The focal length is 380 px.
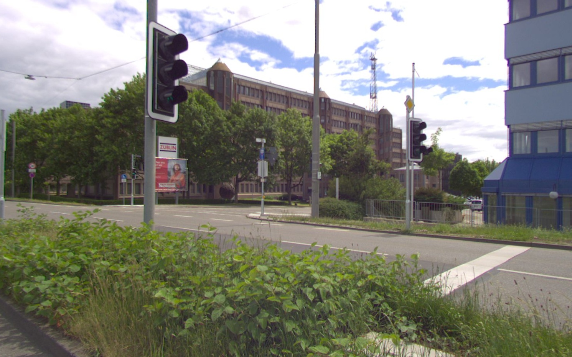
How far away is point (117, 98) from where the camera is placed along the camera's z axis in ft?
154

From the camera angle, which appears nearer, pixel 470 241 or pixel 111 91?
pixel 470 241

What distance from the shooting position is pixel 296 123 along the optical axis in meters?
47.5

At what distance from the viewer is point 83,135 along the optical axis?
44.6m

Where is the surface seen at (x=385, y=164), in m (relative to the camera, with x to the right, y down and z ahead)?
(6.45, -0.88, 24.61)

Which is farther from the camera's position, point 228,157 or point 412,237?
point 228,157

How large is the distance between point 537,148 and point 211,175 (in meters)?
30.1

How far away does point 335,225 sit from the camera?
13995 mm

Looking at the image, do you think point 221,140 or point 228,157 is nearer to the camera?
point 228,157

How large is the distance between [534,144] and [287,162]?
2900 centimetres

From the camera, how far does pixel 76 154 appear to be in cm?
4687

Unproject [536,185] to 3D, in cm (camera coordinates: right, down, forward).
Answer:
(1260, 38, 1896)

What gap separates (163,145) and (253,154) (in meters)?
8.86

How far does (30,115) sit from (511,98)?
204ft

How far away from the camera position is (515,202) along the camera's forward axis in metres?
26.1

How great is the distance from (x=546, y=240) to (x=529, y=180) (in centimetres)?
1184

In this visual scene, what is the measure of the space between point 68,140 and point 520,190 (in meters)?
45.3

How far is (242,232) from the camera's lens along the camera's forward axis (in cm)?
1211

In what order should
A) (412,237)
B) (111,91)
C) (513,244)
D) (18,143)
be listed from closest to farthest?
1. (513,244)
2. (412,237)
3. (111,91)
4. (18,143)

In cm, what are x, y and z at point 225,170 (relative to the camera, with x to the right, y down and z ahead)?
(-629, -84, 3991)

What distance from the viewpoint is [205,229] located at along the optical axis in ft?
42.3

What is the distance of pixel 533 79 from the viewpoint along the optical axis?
66.3ft

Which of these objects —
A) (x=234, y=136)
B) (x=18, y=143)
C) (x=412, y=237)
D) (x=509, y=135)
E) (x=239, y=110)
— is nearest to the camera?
(x=412, y=237)
